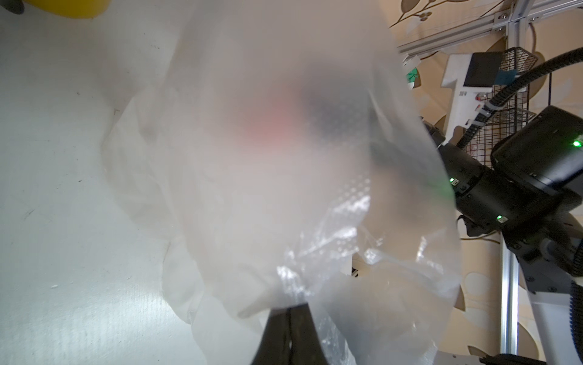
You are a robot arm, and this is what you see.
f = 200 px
### For this image, is the camera closer to the surface at (161,33) or not, when compared with the surface at (89,220)? Write 1 for yes and 0 for no.
0

### For this image, is the camera closer to the surface at (101,183) or not, when compared with the surface at (472,335)? Write 1 for yes and 0 for no.
1

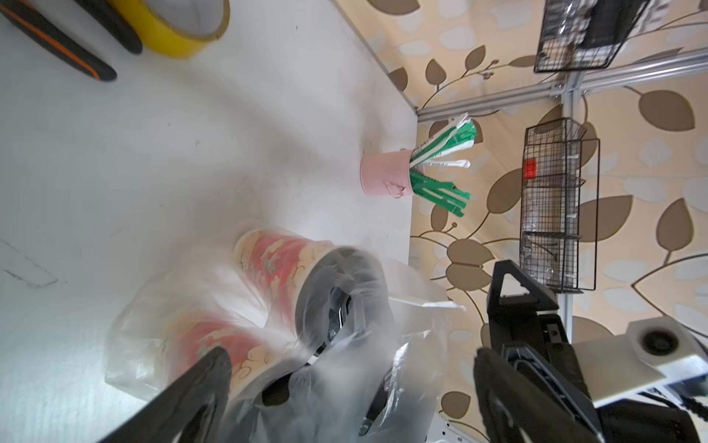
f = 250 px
### For this image, is the camera closer to the surface at (505,185) or not, when compared with the surface at (554,37)? Write 1 for yes and 0 for no.
0

### For this image, is the camera closer to the surface at (152,237) or not, when compared with the surface at (88,236)? Write 1 for yes and 0 for no.
0

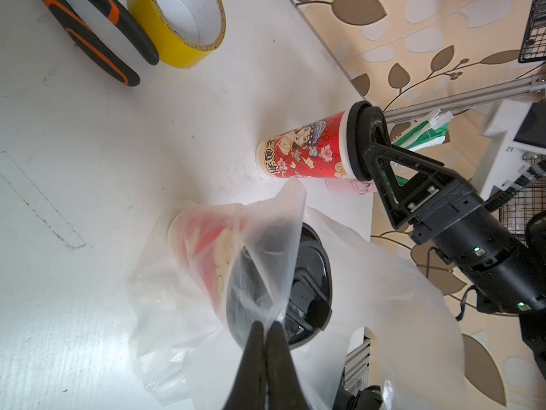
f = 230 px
### For this image, is the camera closer to the surface at (259,122) or not, when compared with the surface at (97,30)? Write 1 for yes and 0 for no.
0

### For this image, is the camera closer to the surface at (353,114) or not, when compared with the surface at (230,95)? Write 1 for yes and 0 for no.
1

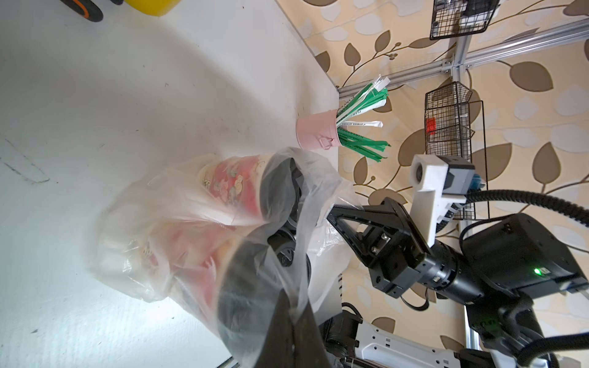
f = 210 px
### For this image, is the camera closer to the surface at (135,44) or not, when compared with the surface at (447,128)? Write 1 for yes and 0 for no.
1

### For this image, is the camera closer to the surface at (145,353) or not, when compared with the surface at (401,71)? Write 1 for yes and 0 for no.
1

